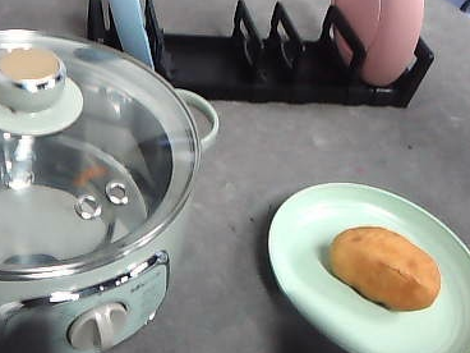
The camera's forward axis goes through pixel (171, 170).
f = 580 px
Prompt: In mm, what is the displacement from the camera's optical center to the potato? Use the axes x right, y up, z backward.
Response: (173, -76, -495)

